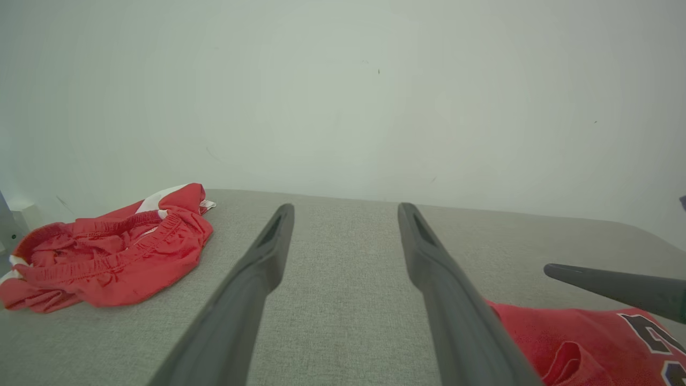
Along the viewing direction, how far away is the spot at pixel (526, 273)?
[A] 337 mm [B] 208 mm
A
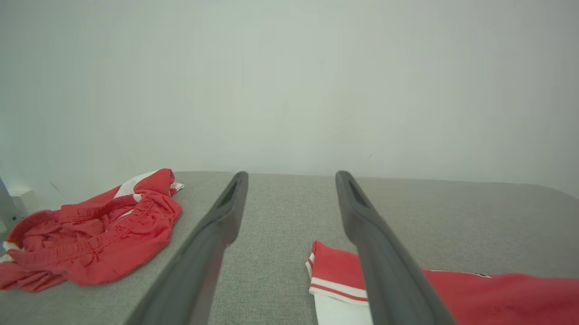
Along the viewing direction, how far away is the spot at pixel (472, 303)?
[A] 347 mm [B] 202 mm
B
